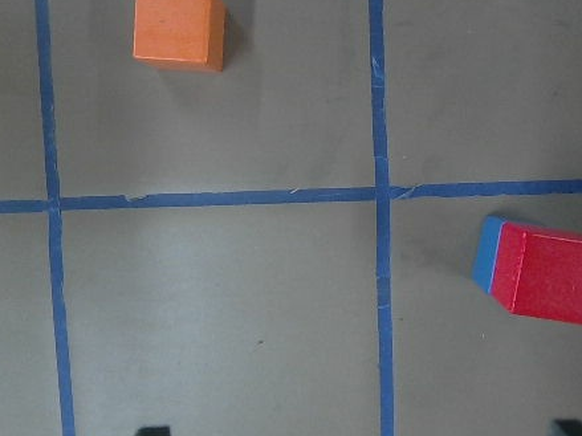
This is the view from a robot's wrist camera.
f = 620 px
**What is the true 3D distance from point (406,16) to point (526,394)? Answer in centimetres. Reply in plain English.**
The distance from point (406,16) to point (526,394) is 28.9cm.

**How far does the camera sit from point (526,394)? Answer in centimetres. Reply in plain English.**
The camera sees point (526,394) at a depth of 45.2cm.

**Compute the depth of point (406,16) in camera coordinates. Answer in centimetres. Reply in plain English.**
The distance from the camera to point (406,16) is 43.4cm.

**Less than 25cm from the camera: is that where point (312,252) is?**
No.

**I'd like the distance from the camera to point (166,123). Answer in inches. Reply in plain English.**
The distance between the lens and point (166,123) is 17.9in.

